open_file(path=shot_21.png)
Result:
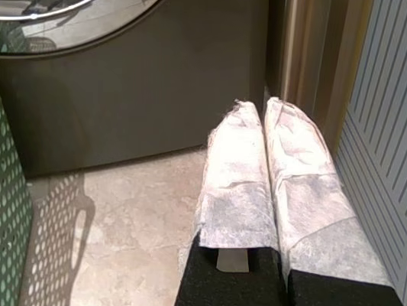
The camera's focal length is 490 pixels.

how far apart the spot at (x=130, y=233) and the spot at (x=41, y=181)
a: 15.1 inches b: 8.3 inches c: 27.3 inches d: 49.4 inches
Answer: b
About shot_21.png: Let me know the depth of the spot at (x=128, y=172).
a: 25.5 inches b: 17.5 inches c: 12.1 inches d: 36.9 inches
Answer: d
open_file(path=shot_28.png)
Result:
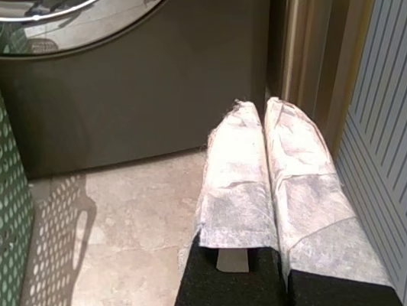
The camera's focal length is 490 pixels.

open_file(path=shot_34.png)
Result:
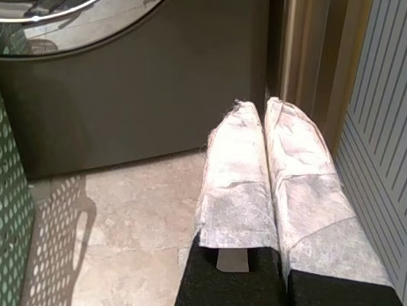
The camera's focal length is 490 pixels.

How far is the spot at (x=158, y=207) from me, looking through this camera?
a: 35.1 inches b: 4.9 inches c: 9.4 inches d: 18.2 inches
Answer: a
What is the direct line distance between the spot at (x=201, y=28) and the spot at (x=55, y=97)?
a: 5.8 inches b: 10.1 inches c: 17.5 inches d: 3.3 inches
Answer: b
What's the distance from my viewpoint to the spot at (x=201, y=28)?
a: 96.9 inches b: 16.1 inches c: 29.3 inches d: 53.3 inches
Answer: c
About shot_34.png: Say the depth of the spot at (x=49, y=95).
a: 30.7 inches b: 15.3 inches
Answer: a
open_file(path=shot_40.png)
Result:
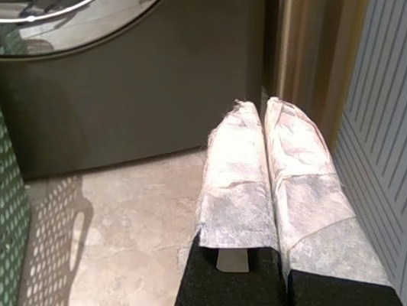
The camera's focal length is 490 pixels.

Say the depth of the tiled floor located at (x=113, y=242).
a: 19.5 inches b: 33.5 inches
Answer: b
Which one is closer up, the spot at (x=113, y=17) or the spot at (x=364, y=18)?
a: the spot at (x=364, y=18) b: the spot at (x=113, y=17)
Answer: a
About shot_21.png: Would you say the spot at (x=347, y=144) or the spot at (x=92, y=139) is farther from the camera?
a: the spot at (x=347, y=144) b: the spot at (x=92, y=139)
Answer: b
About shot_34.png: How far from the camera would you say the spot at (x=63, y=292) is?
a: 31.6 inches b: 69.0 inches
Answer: a
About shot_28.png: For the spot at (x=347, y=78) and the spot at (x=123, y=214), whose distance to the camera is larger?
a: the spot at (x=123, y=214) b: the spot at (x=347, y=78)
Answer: a
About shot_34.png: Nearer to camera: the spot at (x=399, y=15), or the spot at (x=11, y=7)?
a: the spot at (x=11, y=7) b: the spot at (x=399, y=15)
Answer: b
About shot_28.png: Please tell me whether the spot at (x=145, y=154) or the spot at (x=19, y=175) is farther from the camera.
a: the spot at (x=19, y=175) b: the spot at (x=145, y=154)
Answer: b
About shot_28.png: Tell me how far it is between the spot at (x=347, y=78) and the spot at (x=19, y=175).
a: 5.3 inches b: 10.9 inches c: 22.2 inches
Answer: c
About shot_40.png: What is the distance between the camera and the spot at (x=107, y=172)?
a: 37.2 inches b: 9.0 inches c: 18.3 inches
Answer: a
